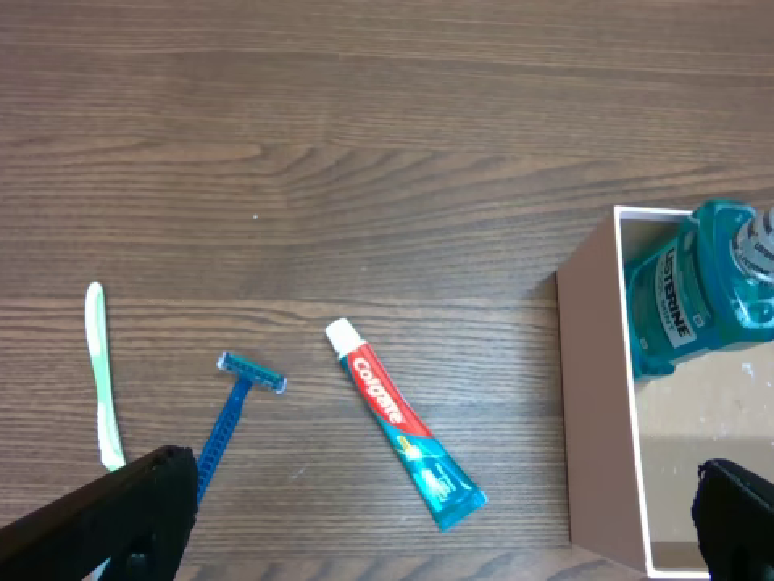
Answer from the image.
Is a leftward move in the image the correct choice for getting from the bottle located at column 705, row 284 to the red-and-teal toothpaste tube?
Yes
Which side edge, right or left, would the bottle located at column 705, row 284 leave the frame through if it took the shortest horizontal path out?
Right
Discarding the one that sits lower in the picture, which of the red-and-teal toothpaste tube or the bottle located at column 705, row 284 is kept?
The bottle
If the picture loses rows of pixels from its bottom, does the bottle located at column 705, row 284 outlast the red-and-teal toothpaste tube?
Yes
